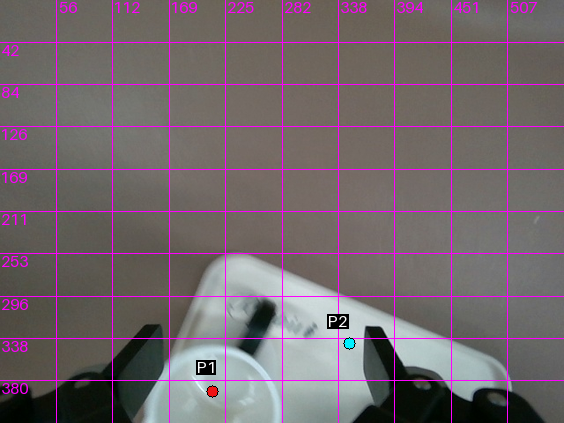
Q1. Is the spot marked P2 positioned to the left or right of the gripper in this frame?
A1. right

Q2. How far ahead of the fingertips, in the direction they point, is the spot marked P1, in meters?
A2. 0.146

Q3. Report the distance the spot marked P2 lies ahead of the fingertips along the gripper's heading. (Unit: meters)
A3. 0.150

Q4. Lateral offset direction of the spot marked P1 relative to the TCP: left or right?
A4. left

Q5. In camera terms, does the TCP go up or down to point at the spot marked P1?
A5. down

